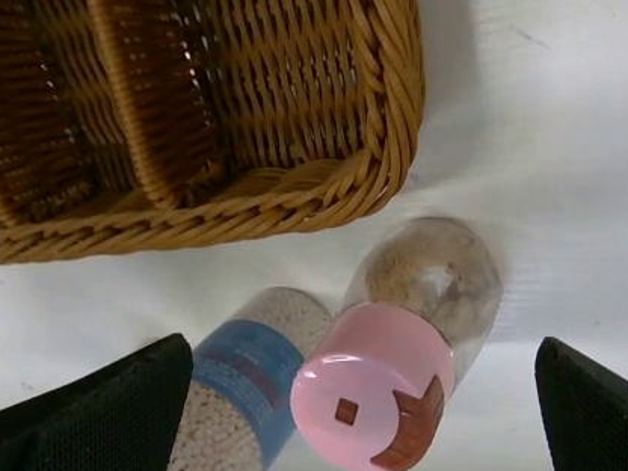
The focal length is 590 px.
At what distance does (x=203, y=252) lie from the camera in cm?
31.6

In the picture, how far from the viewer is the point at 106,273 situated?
34.7 cm

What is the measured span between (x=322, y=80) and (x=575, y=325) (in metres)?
0.151

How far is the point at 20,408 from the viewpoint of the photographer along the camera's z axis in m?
0.102

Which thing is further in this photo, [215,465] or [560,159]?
[560,159]

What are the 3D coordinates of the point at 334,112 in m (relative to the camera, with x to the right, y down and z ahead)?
(0.009, -0.051, 0.253)

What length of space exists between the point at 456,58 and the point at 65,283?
0.846 ft

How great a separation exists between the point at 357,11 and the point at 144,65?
91 mm

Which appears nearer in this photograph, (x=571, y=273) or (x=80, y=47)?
(x=571, y=273)

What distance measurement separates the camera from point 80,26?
0.945 feet

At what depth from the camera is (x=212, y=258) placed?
315mm

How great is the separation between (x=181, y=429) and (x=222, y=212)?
0.262 feet

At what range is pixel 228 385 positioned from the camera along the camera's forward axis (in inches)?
9.06

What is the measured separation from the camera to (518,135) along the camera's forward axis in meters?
0.232

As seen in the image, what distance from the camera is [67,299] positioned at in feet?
1.202

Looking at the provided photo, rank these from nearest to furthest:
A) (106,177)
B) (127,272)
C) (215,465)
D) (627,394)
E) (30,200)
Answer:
(627,394)
(215,465)
(30,200)
(106,177)
(127,272)

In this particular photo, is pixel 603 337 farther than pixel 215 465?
Yes

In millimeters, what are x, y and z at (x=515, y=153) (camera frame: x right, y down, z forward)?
(82, -33, 235)

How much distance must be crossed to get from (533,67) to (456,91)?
0.031 metres

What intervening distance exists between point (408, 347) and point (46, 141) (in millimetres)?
208

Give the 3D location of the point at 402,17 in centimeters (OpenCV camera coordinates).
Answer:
(2.7, -6.6, 18.2)

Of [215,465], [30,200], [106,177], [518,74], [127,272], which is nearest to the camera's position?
[215,465]

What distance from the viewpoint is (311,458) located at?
334 mm
